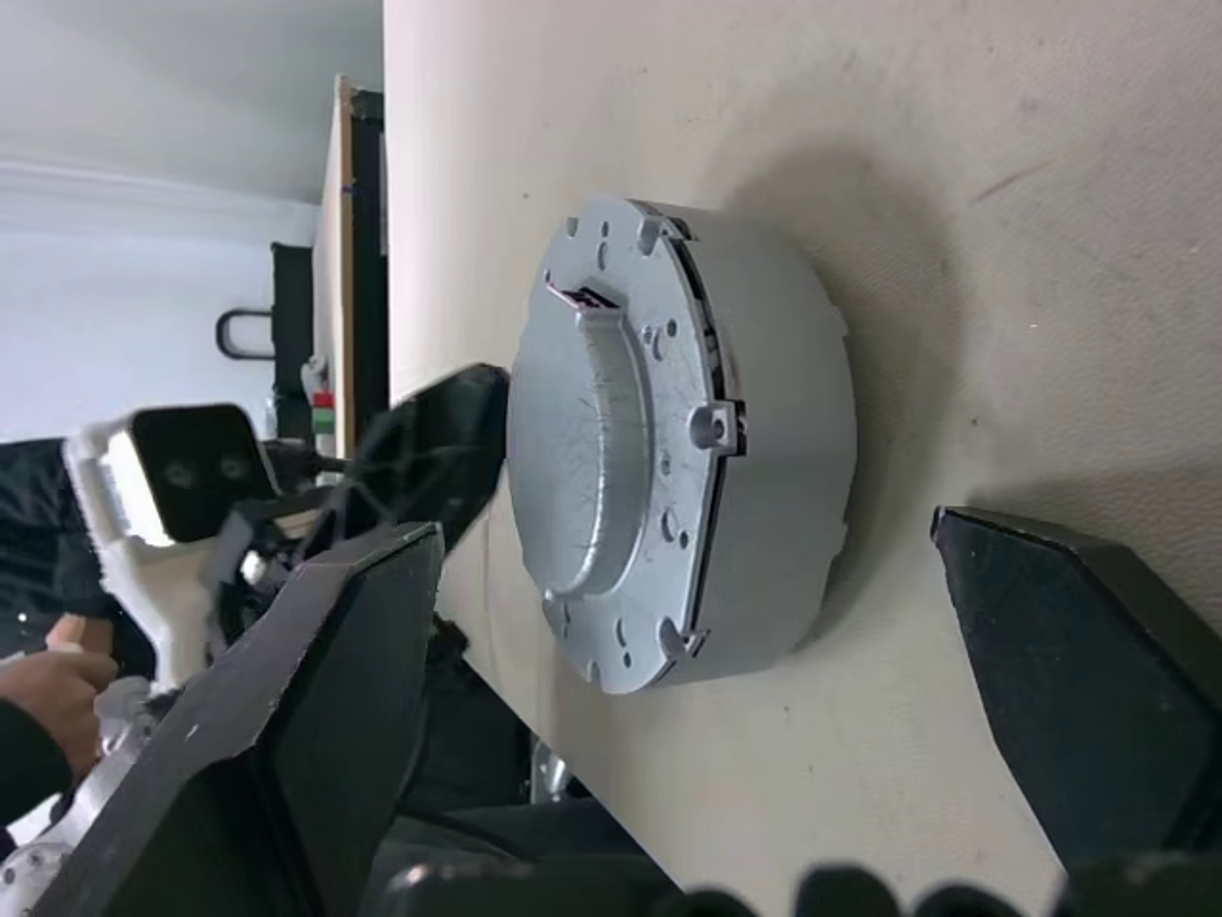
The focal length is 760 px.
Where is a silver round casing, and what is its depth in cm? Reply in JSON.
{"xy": [684, 425], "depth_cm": 10.2}
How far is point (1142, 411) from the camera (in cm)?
8.4
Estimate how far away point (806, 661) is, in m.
0.135
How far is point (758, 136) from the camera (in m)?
0.150
